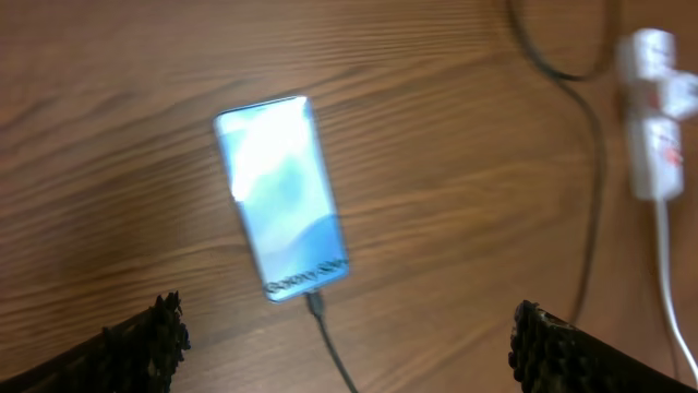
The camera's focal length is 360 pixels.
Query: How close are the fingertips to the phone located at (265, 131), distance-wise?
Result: About 211 millimeters.
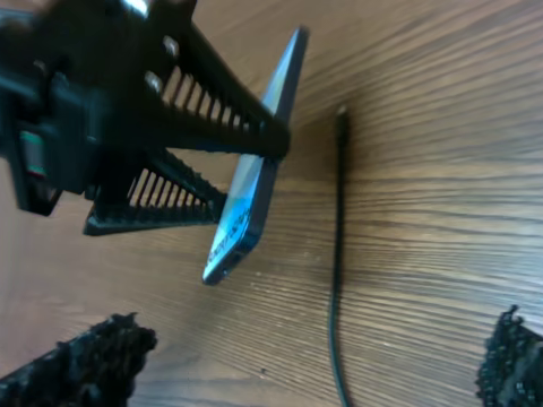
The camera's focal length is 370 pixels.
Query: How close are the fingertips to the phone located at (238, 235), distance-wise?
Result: About 70 millimeters.
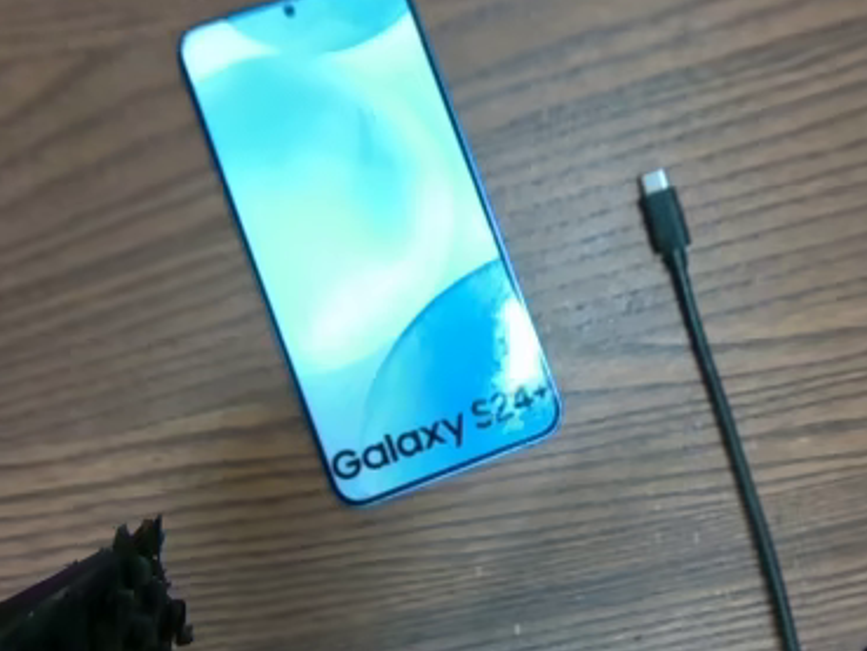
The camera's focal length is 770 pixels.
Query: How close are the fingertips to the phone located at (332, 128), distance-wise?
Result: About 180 millimeters.
